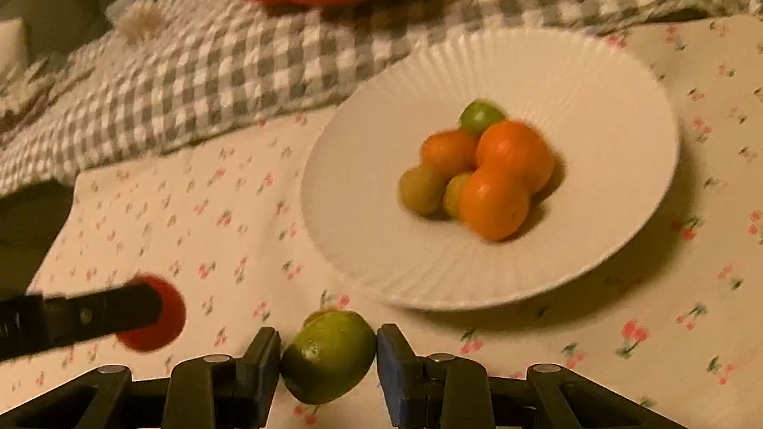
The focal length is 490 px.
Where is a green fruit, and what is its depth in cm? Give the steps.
Position in the image: (329, 356)
Endpoints: (291, 394), (365, 320)
Size in the image = √((365 - 291)² + (394 - 320)²) = 105 px
Real size ≈ 2.9 cm
Distance from the camera = focal length × real size / size in the image = 490 × 2.9 / 105 = 13.5 cm
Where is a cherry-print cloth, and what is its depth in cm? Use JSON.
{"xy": [715, 321], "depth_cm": 15.9}
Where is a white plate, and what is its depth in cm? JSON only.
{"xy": [599, 107], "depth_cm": 23.9}
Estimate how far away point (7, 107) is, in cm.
85.2
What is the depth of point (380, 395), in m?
0.219
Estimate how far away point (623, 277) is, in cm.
19.6
